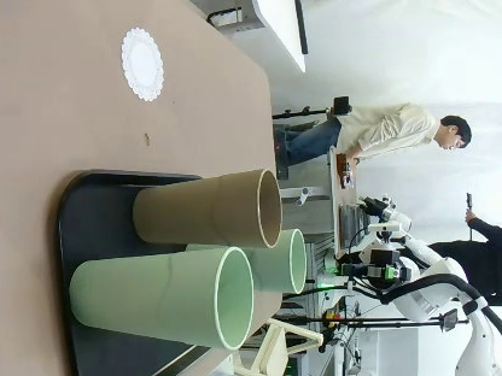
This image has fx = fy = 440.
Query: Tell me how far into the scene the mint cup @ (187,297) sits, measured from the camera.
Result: about 318 mm
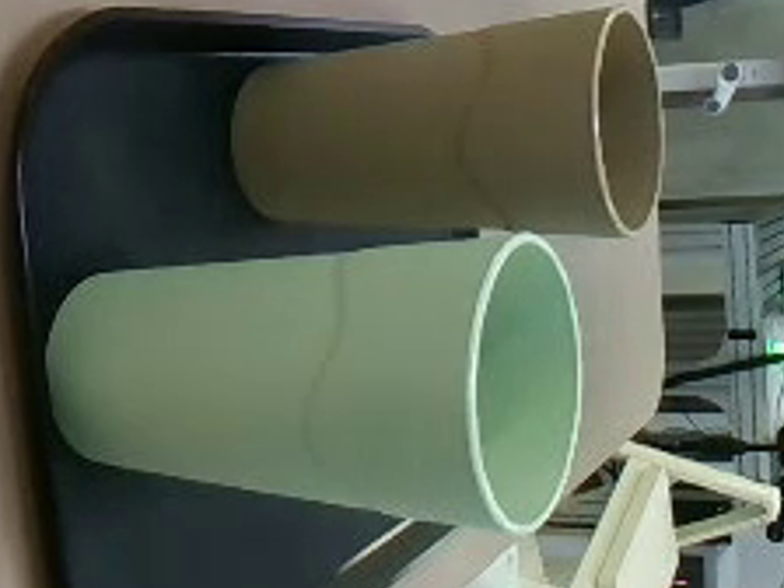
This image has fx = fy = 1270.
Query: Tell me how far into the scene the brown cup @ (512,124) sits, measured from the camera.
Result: about 424 mm
